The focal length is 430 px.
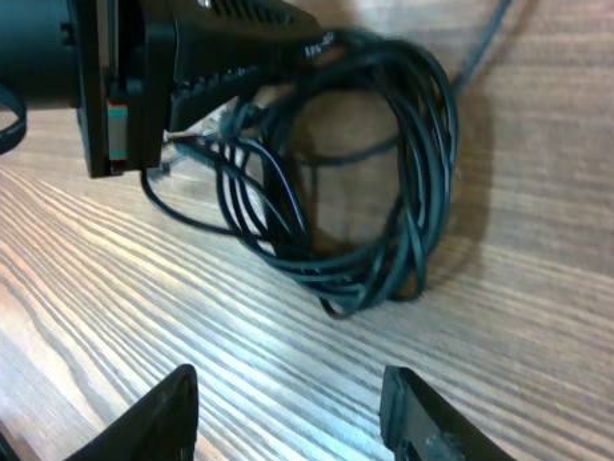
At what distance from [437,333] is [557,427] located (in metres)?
0.046

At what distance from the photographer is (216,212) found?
9.43 inches

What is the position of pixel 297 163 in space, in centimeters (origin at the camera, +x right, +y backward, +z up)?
(-0.5, -20.9, 3.3)

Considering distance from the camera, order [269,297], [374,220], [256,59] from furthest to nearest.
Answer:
[269,297], [374,220], [256,59]

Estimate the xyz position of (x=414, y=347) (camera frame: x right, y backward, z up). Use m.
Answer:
(0.042, -0.168, -0.045)

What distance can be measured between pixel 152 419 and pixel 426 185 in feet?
0.402

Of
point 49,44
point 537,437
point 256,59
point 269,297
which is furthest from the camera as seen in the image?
point 269,297

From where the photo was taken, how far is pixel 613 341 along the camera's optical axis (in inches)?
5.22

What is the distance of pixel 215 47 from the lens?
0.142 meters

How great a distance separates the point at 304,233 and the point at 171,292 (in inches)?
4.24

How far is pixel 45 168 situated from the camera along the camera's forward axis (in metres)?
0.373

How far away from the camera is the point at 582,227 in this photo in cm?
13.9

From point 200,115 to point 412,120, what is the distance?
8.0 cm

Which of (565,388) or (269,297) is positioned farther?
(269,297)

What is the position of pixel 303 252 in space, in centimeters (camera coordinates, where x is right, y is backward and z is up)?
(-0.2, -19.3, -1.0)

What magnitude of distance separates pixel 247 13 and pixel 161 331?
18.4cm

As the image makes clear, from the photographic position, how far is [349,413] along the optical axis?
7.17 inches

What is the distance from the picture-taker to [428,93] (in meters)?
0.162

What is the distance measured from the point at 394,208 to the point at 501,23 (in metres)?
0.078

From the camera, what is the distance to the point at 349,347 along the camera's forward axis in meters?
0.185

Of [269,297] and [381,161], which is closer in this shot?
[381,161]

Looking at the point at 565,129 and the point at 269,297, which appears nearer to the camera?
the point at 565,129

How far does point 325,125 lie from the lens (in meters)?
0.201
